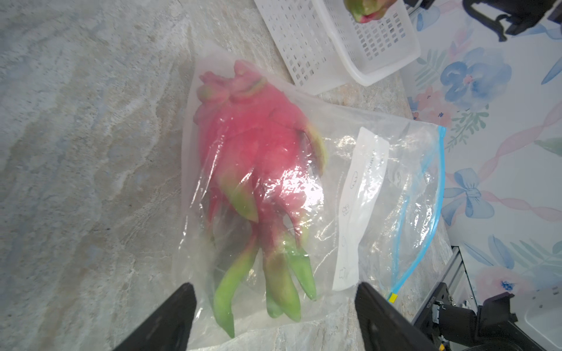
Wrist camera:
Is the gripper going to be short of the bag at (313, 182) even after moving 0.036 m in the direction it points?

yes

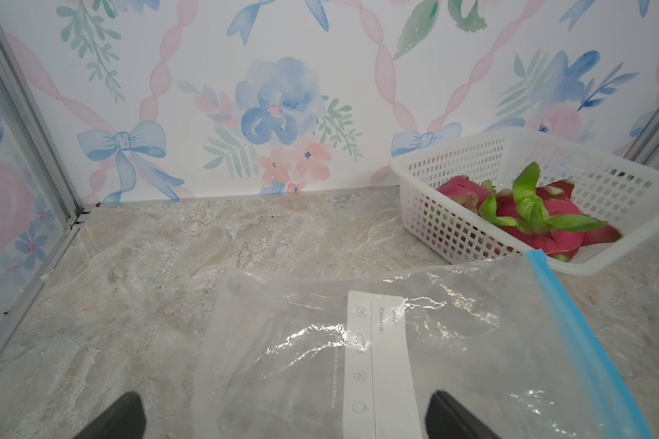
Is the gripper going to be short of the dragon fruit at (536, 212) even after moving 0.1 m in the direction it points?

yes

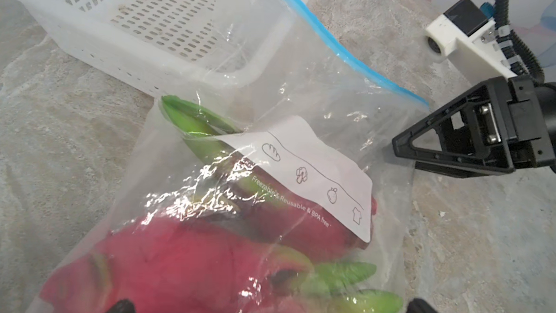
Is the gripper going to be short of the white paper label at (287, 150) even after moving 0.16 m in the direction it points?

no

